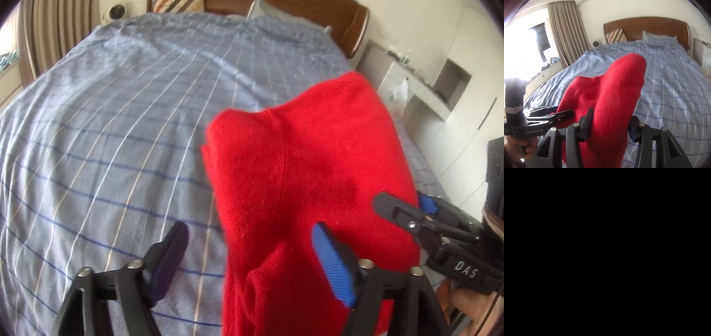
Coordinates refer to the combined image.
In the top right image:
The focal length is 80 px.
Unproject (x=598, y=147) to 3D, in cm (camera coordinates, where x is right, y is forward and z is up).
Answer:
(-1.1, 6.9, -6.4)

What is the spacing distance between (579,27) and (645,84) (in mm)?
2332

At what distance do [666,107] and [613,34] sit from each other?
1.605 metres

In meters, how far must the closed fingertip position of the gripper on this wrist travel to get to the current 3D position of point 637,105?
0.152

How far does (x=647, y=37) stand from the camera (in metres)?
0.941

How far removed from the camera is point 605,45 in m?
1.076

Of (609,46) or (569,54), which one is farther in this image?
(569,54)

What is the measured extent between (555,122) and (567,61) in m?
1.948

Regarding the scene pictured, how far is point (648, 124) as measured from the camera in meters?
0.183

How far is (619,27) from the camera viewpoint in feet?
4.018

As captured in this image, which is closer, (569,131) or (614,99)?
(569,131)

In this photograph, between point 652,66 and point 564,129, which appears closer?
point 564,129

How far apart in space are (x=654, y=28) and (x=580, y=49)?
1856 millimetres

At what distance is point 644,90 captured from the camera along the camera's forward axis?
0.289 meters

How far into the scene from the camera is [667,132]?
0.055 m

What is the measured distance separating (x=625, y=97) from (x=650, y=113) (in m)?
0.171

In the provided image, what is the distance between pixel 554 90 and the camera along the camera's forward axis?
45.8 centimetres

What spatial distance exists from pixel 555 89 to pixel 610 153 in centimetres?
55.9

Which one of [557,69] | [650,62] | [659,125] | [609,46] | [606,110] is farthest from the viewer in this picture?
[557,69]

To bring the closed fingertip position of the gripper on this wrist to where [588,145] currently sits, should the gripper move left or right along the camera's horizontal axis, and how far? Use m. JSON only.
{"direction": "left", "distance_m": 0.025}

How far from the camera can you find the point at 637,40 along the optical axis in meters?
1.148

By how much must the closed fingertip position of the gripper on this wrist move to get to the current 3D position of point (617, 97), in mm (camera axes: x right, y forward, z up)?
(9, -38, 26)

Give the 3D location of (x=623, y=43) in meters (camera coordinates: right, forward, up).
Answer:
(0.220, 1.007, 0.655)

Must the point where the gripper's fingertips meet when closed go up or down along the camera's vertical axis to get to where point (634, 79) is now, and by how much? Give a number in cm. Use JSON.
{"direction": "up", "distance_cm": 4.9}

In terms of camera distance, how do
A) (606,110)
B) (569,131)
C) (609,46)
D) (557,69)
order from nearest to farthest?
(569,131) < (606,110) < (609,46) < (557,69)

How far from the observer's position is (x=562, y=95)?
393 mm

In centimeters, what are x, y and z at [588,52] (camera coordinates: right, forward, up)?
(-29.0, 103.4, 53.1)
